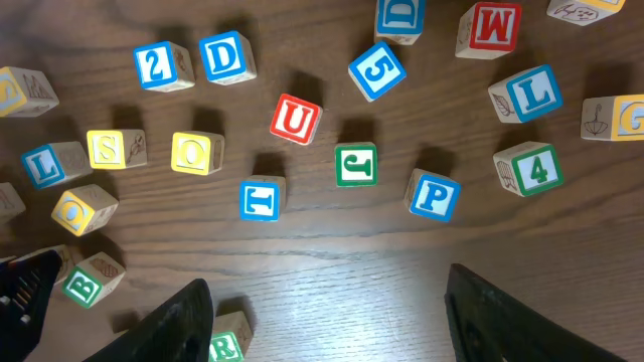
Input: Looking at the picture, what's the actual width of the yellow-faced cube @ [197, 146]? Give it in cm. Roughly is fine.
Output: 4 centimeters
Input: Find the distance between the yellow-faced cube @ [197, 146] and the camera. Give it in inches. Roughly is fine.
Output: 10 inches
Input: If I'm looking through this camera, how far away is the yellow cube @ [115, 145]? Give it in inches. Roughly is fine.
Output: 10 inches
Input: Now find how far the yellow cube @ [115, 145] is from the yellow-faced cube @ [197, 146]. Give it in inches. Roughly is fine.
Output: 3 inches
